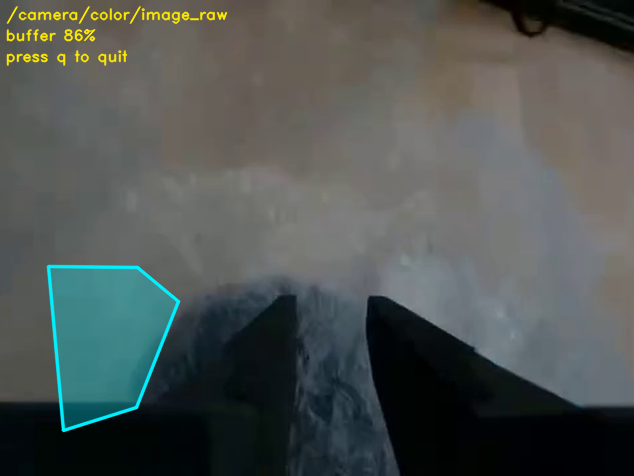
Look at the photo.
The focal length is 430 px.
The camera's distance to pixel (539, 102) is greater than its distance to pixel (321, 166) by ten centimetres.
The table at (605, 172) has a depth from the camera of thirty-seven centimetres.
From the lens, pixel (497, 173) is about thirty-three centimetres away.
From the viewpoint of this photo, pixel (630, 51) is forty-six centimetres away.
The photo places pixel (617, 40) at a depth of forty-five centimetres.
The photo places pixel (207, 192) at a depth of twenty-five centimetres.
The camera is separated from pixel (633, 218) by thirty-five centimetres.
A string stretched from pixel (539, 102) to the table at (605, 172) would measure eight centimetres.
